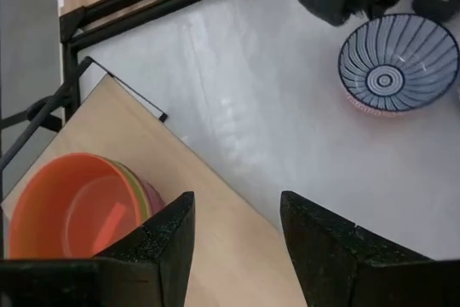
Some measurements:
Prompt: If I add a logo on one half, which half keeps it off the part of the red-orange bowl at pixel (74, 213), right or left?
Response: right

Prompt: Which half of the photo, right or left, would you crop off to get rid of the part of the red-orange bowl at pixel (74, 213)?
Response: left

